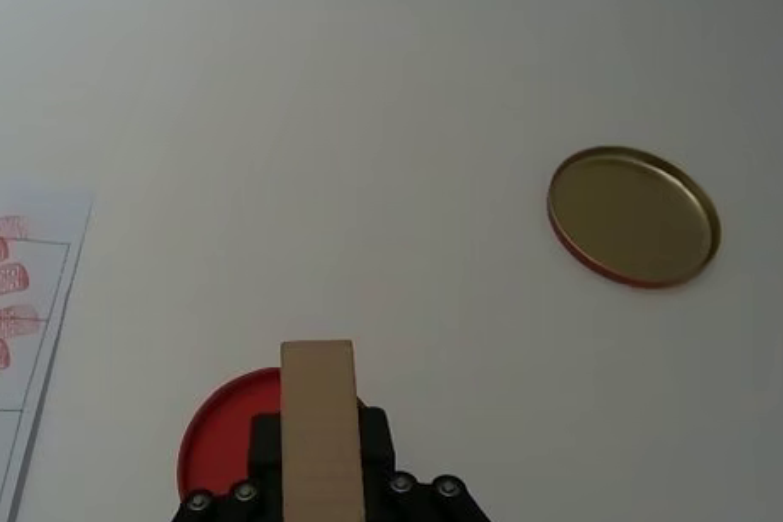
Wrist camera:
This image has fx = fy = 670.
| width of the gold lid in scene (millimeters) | 66 |
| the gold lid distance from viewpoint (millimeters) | 259 |
